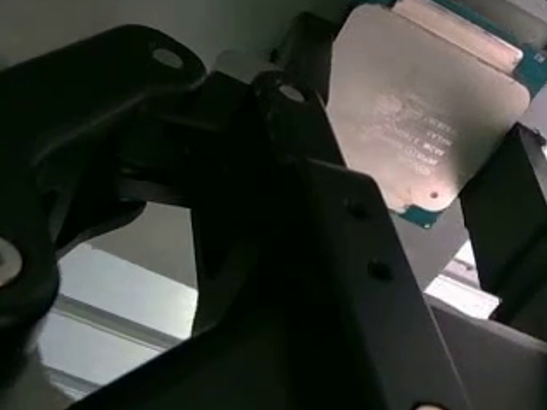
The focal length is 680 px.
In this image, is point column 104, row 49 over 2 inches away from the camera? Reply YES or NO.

YES

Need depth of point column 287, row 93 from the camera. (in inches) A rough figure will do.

4 inches

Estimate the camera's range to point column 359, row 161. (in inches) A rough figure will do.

6 inches

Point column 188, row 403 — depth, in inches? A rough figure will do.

3 inches

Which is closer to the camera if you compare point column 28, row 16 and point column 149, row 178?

point column 149, row 178

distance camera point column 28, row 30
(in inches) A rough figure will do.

7 inches

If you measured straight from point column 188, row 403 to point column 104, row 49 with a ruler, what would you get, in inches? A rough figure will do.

2 inches

